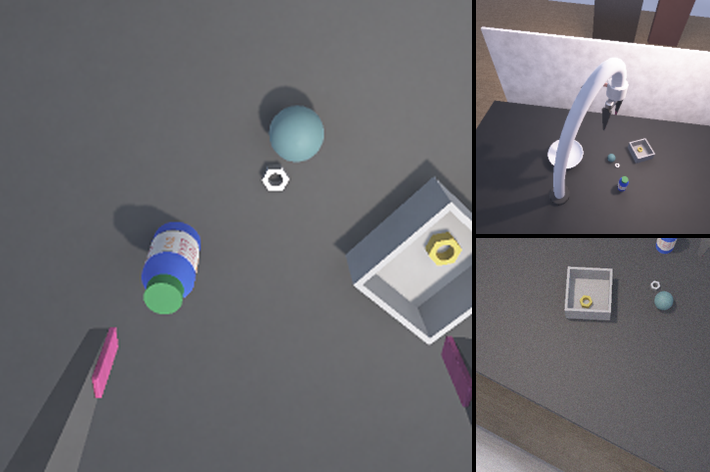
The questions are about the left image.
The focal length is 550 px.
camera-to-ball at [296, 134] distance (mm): 408
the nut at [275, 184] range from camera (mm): 468
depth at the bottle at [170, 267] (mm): 438
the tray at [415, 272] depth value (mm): 509
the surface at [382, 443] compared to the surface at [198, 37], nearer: surface at [198, 37]
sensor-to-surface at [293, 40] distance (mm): 416
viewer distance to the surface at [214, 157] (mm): 464
